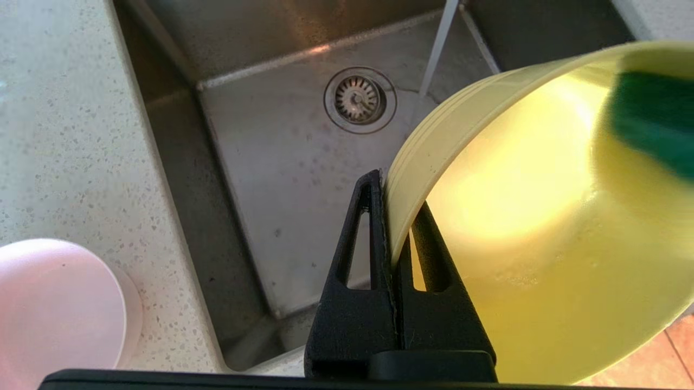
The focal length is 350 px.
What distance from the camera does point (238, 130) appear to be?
539 mm

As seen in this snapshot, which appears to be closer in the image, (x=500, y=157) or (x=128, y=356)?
(x=500, y=157)

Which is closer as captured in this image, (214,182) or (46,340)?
(46,340)

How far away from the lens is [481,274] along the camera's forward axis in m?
0.18

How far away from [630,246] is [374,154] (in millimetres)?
401

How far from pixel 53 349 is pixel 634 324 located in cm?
36.2

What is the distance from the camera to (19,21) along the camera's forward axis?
322 millimetres

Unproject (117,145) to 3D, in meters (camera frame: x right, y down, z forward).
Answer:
(-0.198, -0.044, 0.298)

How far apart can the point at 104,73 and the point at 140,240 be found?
0.520 ft

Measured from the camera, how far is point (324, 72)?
1.869 feet

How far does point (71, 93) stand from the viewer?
307mm

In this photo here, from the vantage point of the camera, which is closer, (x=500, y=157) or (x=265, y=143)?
(x=500, y=157)

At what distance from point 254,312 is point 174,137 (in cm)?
22.0

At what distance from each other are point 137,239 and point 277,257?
234 millimetres

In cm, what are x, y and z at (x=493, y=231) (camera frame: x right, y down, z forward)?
(7.3, 1.7, 18.0)

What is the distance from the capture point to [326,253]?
0.50 m

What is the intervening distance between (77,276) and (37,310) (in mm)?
37

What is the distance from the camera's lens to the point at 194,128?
1.554 feet

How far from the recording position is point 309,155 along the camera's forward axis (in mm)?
538

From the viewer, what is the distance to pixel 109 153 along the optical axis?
0.970 feet

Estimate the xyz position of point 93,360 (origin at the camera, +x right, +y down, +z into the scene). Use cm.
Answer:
(-18.6, 11.8, 25.2)

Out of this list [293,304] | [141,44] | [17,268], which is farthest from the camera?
[293,304]

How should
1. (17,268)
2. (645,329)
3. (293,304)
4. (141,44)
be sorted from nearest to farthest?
(645,329)
(17,268)
(141,44)
(293,304)
